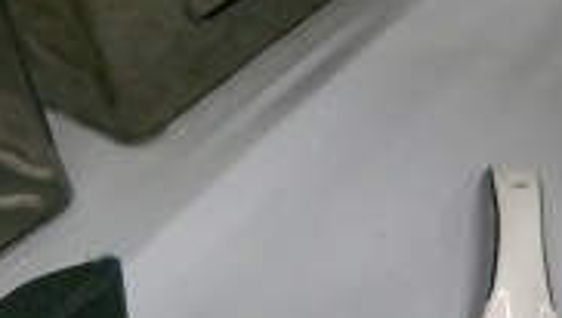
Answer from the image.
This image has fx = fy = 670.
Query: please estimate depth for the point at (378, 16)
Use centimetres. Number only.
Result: 31.2
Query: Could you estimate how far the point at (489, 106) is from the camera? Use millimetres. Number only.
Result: 261
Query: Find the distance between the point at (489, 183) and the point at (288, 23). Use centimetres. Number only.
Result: 11.7
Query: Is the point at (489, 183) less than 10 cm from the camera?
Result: No.
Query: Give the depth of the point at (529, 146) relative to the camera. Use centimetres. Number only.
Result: 24.1
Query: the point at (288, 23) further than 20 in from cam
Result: No.
